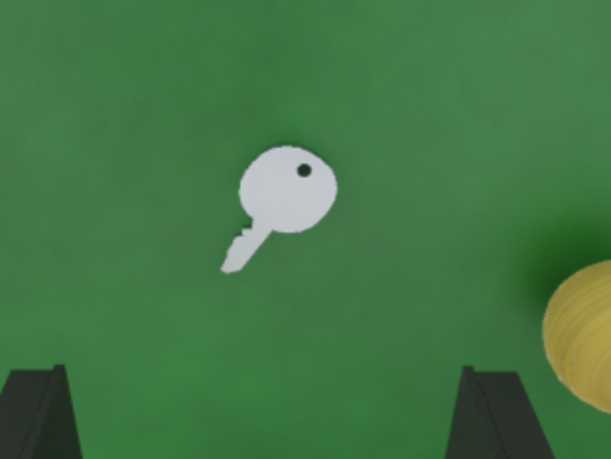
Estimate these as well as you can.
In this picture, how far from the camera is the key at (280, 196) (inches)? 7.1 inches, roughly.
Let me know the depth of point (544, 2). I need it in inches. That's 6.4 inches.
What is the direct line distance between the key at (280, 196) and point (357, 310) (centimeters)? Somewhere around 4.6 centimeters.
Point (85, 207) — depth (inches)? The camera is 7.2 inches from point (85, 207).
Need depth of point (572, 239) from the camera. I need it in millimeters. It's 196 millimeters away.
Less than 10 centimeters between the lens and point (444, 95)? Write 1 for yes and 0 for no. 0
